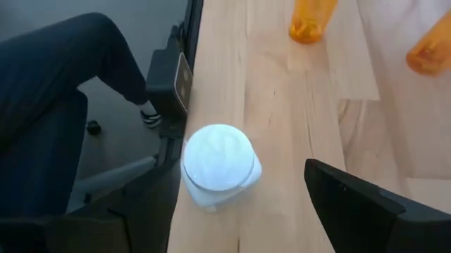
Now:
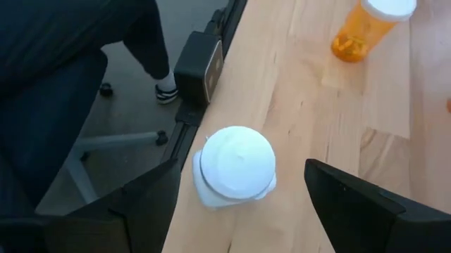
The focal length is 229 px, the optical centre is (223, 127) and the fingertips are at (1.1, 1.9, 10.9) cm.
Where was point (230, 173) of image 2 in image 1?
[212, 169]
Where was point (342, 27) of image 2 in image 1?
[294, 13]
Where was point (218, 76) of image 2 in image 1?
[189, 86]
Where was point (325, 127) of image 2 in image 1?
[301, 108]
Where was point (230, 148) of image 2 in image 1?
[208, 145]
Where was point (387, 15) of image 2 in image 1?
out of view
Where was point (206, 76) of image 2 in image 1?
[177, 88]
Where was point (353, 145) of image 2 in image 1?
[331, 118]
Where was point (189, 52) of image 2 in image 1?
[155, 70]
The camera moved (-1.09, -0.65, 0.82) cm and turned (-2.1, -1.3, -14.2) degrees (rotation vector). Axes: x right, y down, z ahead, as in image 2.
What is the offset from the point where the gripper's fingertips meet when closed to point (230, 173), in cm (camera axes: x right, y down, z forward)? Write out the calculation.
In image 1: (212, 169)
Lens distortion: small
With the camera's turn undone = (212, 169) rotated by (2.1, 1.3, 14.2) degrees = (208, 157)
Parallax in x = 208 − 230 = -22 px
Pixels from centre = 208 − 223 = -15 px
Depth = (focal length × move right − pixels from centre × move ahead) ÷ parallax = (229 × (-1.09) − (-15) × 0.82) ÷ (-22) = (-249.61 − (-12.3)) ÷ (-22) = -237.31 ÷ (-22) = 10.8 cm
Right of the camera = (x − centre x) × depth ÷ focal length = (230 − 223) × 10.8 ÷ 229 = 0.3 cm
Down from the camera = (y − centre y) × depth ÷ focal length = (173 − 127) × 10.8 ÷ 229 = 2.2 cm
From the fingertips = (right, down, depth) − fingertips = (0.3, 2.2, 10.8) − (1.1, 1.9, 10.9) = (-0.8, 0.3, -0.1) cm
Between the fingers? yes
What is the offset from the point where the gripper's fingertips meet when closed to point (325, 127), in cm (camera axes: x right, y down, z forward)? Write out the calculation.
In image 1: (301, 108)
Lens distortion: small
With the camera's turn undone = (301, 108) rotated by (2.1, 1.3, 14.2) degrees = (310, 120)
Parallax in x = 310 − 325 = -15 px
Pixels from centre = 310 − 223 = 87 px
Depth = (focal length × move right − pixels from centre × move ahead) ÷ parallax = (229 × (-1.09) − 87 × 0.82) ÷ (-15) = (-249.61 − 71.34) ÷ (-15) = -320.95 ÷ (-15) = 21.4 cm
Right of the camera = (x − centre x) × depth ÷ focal length = (325 − 223) × 21.4 ÷ 229 = 9.5 cm
Down from the camera = (y − centre y) × depth ÷ focal length = (127 − 127) × 21.4 ÷ 229 = 0.0 cm
From the fingertips = (right, down, depth) − fingertips = (9.5, 0.0, 21.4) − (1.1, 1.9, 10.9) = (8.4, -1.9, 10.5) cm
Between the fingers? no
